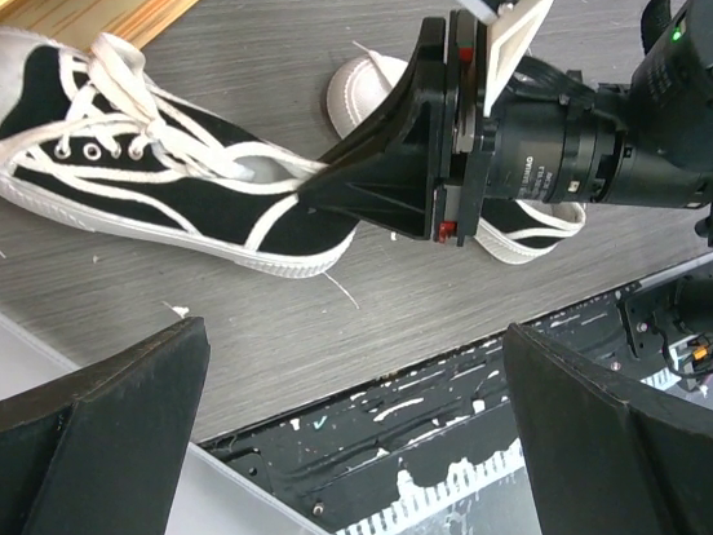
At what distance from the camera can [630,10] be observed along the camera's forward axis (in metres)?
0.592

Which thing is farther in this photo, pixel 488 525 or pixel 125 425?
pixel 488 525

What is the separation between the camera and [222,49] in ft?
1.324

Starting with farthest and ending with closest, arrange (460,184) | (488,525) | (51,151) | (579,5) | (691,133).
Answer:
(579,5)
(488,525)
(51,151)
(460,184)
(691,133)

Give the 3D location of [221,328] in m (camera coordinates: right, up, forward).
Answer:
(-0.104, -0.047, 0.390)

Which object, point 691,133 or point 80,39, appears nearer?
point 691,133

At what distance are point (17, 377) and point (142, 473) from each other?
0.964 feet

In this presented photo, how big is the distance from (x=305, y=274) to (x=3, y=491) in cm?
27.5

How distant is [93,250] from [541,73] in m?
0.310

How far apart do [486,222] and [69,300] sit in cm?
33.1

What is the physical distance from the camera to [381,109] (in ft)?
0.855

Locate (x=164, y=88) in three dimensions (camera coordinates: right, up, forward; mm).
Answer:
(-146, 136, 385)

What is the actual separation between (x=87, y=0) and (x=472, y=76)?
0.296 metres

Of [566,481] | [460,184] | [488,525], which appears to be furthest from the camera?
[488,525]

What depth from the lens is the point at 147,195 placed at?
0.280 meters

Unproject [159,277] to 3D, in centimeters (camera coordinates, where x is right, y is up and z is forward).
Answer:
(-14.6, -0.7, 37.5)

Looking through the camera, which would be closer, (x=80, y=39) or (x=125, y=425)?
(x=125, y=425)

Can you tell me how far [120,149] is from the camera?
0.890 feet

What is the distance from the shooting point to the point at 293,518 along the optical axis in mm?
396

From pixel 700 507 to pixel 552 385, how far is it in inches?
1.92

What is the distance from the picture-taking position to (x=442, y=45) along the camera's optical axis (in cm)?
22.2

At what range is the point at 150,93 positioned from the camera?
0.277m

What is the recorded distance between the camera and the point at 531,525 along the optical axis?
487 mm
